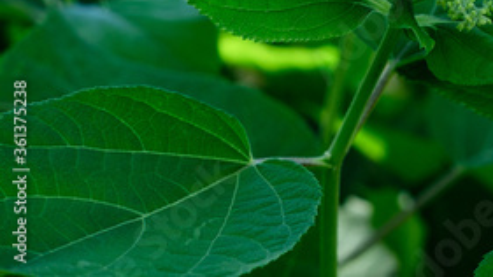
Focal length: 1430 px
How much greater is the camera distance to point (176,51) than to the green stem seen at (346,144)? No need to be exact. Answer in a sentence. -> The depth gap between the green stem seen at (346,144) and the farther point (176,51) is 14 cm.
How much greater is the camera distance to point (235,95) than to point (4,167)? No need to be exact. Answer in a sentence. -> The depth gap between point (4,167) and the farther point (235,95) is 13 cm.
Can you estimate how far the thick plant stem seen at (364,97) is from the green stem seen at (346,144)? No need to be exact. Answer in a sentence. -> The distance of the green stem seen at (346,144) from the thick plant stem seen at (364,97) is about 2 cm.
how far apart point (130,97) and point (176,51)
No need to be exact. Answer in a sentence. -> distance from point (130,97) to point (176,51) is roughly 15 cm
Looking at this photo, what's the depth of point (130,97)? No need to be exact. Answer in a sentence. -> Along the camera's viewing axis, point (130,97) is 46 cm out.
